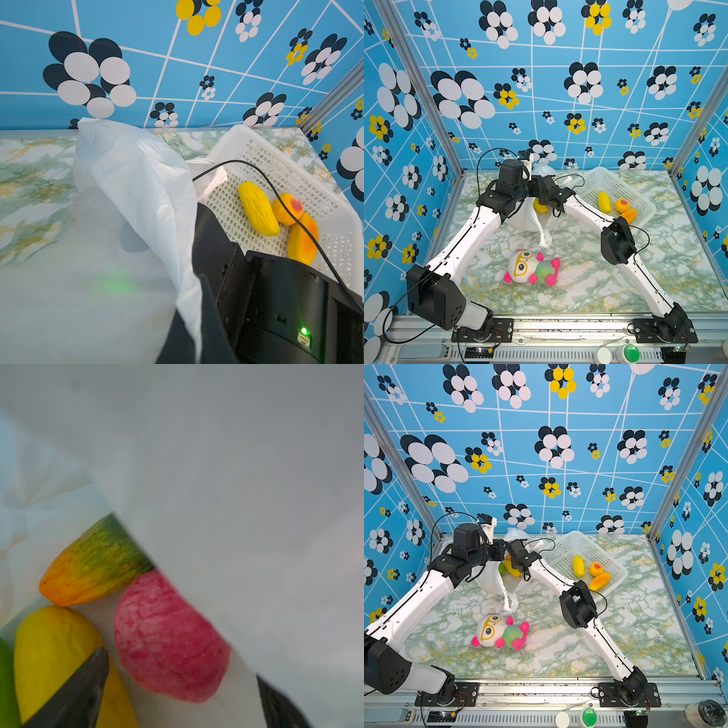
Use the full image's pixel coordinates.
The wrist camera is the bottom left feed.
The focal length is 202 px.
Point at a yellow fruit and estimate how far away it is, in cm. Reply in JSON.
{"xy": [51, 647], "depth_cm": 12.2}
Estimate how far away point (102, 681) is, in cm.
8.8
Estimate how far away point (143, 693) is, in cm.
13.9
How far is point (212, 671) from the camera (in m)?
0.108
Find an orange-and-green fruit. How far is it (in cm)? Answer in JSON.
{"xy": [94, 566], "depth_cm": 13.6}
